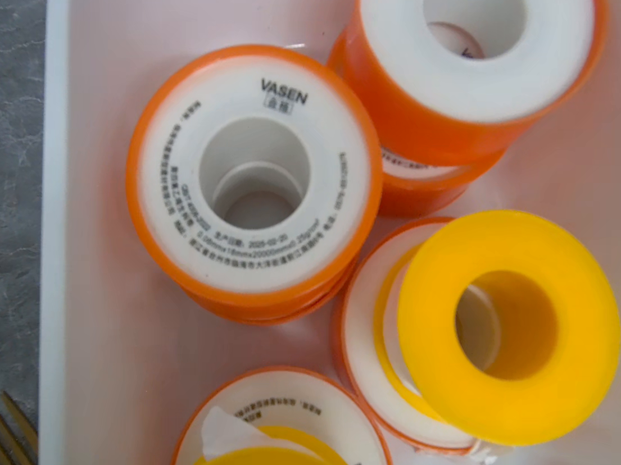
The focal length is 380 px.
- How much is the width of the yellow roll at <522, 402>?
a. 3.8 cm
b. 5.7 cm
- b. 5.7 cm
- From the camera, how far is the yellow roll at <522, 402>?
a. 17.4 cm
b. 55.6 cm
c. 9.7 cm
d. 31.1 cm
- c. 9.7 cm
